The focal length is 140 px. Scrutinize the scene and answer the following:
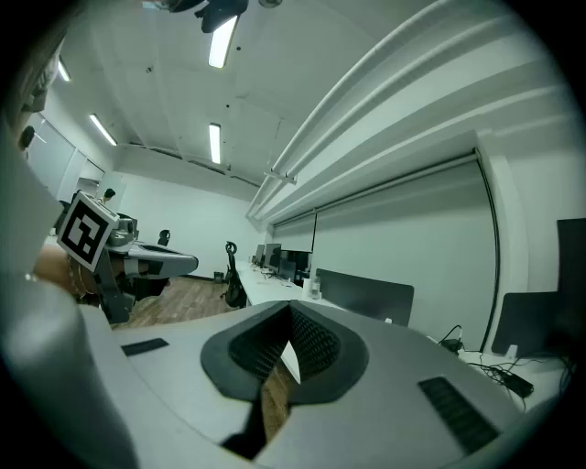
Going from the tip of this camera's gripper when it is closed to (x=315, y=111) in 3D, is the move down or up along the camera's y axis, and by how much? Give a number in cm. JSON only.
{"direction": "up", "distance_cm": 89.7}

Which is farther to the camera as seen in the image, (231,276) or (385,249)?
(231,276)

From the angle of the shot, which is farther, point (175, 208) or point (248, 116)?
point (175, 208)

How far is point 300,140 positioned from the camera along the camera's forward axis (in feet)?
3.404

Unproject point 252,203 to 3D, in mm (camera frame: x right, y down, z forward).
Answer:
(-875, -647, 2852)

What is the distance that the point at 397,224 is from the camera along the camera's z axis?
2.901 ft

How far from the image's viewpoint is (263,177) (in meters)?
3.936

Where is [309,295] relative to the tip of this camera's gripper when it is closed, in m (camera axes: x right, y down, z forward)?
(0.142, 0.475, 1.028)

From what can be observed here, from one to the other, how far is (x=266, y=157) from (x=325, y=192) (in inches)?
91.35

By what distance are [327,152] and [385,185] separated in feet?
2.377

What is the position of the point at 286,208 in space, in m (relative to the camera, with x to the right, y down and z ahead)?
(-0.130, -0.464, 2.465)

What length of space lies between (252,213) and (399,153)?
3.520 meters

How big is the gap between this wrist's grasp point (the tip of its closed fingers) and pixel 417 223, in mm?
1072

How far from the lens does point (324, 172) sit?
55.17 inches

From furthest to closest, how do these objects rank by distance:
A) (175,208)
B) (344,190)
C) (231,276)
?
(175,208) > (231,276) > (344,190)

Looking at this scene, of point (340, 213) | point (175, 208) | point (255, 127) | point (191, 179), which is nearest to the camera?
point (340, 213)

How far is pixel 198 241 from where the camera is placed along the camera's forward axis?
3.325m

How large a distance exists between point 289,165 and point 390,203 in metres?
2.151

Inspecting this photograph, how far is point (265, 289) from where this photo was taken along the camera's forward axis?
1.234 m

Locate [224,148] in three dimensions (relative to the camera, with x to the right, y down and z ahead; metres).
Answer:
(-1.675, -2.087, 2.881)

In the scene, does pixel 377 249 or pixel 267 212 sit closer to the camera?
pixel 377 249

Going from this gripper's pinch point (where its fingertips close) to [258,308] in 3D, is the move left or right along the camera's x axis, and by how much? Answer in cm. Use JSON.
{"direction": "left", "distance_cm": 1.8}

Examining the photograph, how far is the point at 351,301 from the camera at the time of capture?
0.843 metres

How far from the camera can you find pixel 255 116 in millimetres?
1979

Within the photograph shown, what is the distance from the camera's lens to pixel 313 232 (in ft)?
6.192

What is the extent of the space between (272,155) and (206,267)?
331.4cm

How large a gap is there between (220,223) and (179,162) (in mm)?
2458
